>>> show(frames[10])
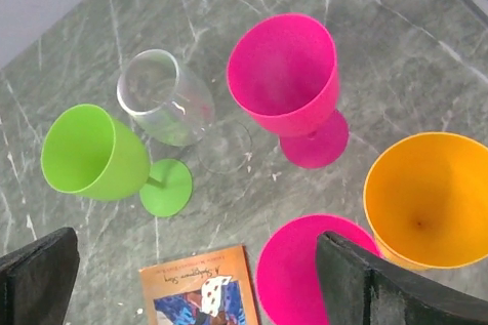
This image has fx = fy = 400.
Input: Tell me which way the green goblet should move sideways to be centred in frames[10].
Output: right
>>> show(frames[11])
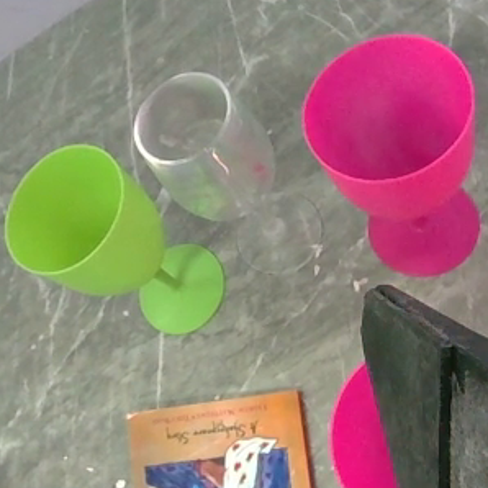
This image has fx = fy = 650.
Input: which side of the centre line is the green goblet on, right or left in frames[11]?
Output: left
